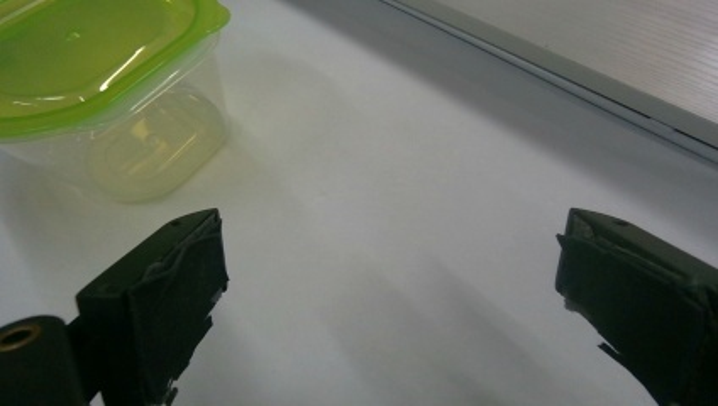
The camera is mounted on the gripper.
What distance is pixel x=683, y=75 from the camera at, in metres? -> I'd say 0.162 m.
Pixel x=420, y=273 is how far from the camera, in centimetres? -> Looks like 13.8 cm.
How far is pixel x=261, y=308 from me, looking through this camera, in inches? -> I'd say 5.3 in.
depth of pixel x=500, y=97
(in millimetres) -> 185 mm, roughly.
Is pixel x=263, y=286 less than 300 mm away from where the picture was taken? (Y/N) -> Y
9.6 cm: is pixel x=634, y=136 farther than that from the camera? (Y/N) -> Y
